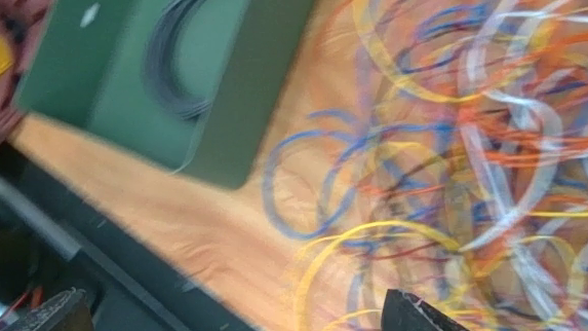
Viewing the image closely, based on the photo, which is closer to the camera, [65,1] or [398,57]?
[398,57]

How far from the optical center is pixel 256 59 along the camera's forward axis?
41.5 centimetres

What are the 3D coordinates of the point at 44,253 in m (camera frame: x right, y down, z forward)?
(-0.206, 0.072, 0.526)

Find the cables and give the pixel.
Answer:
(576,138)

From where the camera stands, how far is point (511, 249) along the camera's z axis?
1.044 ft

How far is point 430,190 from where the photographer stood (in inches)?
14.41

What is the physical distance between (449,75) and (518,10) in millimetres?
47

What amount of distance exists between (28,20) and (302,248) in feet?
1.229

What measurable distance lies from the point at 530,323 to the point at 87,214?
353mm

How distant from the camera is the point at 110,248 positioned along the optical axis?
0.503m

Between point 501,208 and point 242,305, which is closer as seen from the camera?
point 501,208

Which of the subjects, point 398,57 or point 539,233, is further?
point 398,57

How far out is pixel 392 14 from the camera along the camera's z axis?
0.414m

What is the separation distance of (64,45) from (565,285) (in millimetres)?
405

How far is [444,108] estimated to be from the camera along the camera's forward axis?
376mm

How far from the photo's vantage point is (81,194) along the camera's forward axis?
1.772 ft

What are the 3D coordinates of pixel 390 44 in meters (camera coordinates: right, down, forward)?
(0.056, -0.071, 0.409)

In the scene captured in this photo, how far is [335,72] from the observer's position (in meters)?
0.426
